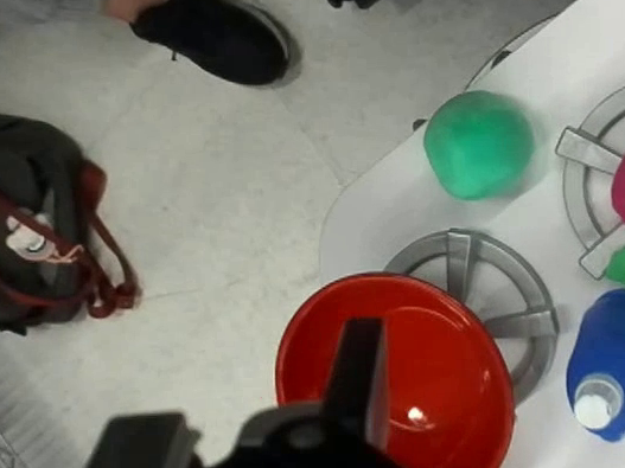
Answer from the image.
**Question:** am i right that point (363, 187) is further from camera than point (586, 367)
**Answer:** Yes

**Question:** Depth to point (616, 328), please.
**Answer:** 48.9cm

**Question:** I want to know how far point (586, 367) is from point (363, 187).
**Answer:** 22.1cm

**Question:** How far do you reckon point (416, 315) is from point (493, 216)?
**Answer:** 8.7cm

**Question:** Which is closest to the camera between point (183, 10) and point (493, 216)?
**Answer:** Point (493, 216)

